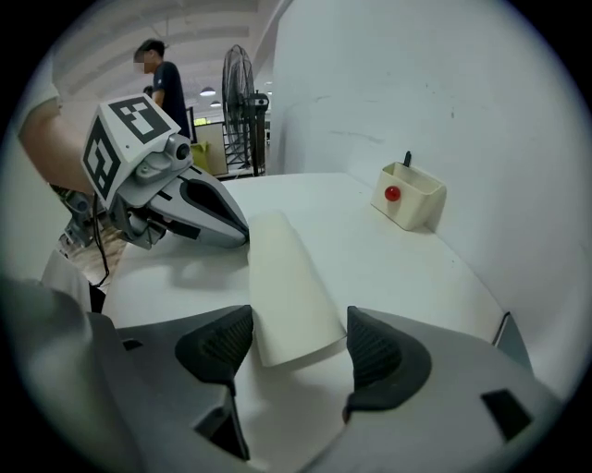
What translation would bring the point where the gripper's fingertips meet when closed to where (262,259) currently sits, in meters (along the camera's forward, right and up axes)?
(0.035, -0.029, 0.030)

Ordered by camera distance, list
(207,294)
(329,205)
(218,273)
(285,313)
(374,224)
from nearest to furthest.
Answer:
(285,313), (207,294), (218,273), (374,224), (329,205)

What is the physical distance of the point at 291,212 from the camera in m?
0.27

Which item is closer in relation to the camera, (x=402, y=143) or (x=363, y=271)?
(x=363, y=271)

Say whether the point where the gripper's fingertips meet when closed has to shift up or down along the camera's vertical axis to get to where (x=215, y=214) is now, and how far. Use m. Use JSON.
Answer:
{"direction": "up", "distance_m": 0.076}

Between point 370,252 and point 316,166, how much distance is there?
0.61m

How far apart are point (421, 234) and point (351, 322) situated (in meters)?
0.30

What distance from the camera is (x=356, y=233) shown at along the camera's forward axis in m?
0.23

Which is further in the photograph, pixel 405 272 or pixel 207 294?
pixel 405 272

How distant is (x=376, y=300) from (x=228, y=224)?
19.2 centimetres

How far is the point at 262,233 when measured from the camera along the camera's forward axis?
16.1cm

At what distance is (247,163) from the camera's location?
2673 mm

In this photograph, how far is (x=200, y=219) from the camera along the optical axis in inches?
4.64

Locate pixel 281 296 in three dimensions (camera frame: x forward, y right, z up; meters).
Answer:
(0.104, -0.012, -0.046)

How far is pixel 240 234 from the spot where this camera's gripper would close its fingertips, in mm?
92

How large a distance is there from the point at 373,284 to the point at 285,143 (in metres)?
1.21

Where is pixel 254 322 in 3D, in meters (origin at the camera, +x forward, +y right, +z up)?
(0.092, -0.031, -0.064)

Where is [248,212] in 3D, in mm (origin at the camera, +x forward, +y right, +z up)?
(261, -95, 48)

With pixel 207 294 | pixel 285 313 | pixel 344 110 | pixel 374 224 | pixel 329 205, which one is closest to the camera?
pixel 285 313

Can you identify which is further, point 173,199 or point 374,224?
point 374,224

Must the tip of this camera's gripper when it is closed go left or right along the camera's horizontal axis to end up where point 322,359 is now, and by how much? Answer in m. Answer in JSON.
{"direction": "right", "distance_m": 0.029}

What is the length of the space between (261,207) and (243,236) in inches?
5.27

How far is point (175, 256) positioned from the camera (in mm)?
169

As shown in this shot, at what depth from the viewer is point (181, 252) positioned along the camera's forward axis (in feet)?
0.57

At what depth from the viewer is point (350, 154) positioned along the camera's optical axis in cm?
45.3

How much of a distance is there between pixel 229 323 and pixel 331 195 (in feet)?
1.09

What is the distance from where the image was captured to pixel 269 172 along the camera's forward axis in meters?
1.71
